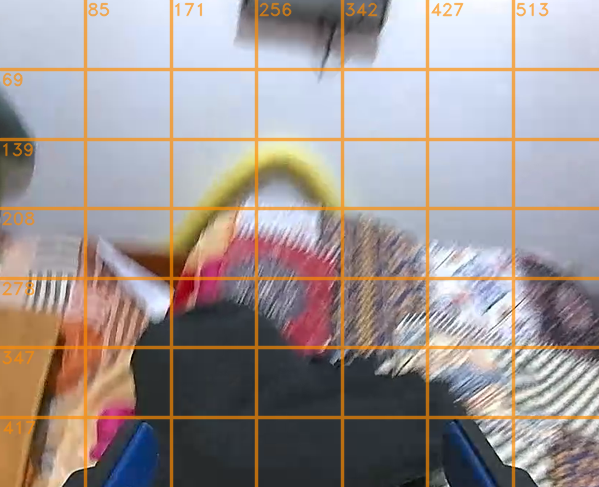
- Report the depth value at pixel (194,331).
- Around 43.1cm
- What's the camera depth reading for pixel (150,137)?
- Around 134.6cm
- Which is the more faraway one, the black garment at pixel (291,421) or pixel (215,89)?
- Pixel (215,89)
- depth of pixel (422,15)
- Around 119.4cm
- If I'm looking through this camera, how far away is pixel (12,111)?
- Around 114.3cm
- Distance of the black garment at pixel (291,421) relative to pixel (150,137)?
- Around 120.9cm
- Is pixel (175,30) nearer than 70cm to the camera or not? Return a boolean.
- False
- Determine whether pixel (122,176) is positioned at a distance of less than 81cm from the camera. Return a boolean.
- False
